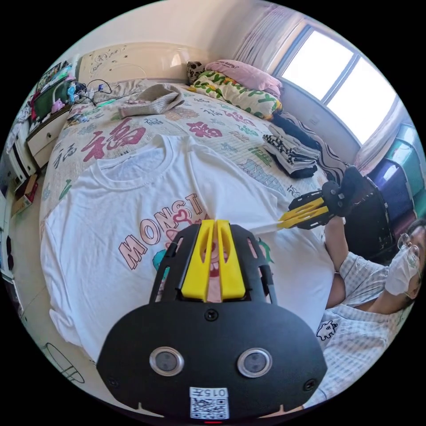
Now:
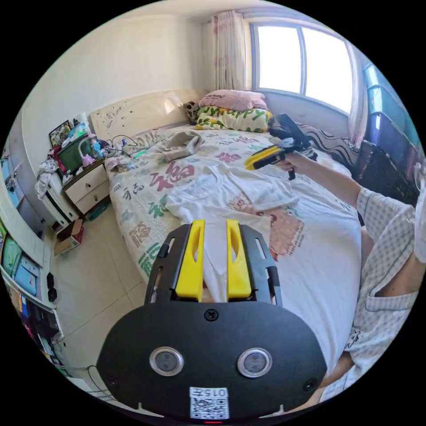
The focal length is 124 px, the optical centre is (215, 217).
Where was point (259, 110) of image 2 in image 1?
[270, 96]
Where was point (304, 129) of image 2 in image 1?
[311, 135]
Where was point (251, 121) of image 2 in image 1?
[255, 103]
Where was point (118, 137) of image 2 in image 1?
[95, 81]
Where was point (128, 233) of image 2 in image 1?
[40, 222]
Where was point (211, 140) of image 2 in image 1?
[197, 104]
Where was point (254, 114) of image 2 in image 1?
[262, 97]
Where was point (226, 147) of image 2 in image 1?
[209, 117]
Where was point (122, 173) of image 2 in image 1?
[72, 126]
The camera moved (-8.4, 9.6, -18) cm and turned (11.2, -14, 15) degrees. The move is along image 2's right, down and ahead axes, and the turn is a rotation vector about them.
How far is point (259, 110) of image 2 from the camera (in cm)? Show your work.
In image 1: (270, 96)
Lens distortion: too large to triangulate
Depth ≈ 103.8 cm
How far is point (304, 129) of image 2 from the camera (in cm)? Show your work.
In image 1: (311, 135)
Lens distortion: too large to triangulate
Depth ≈ 93.6 cm
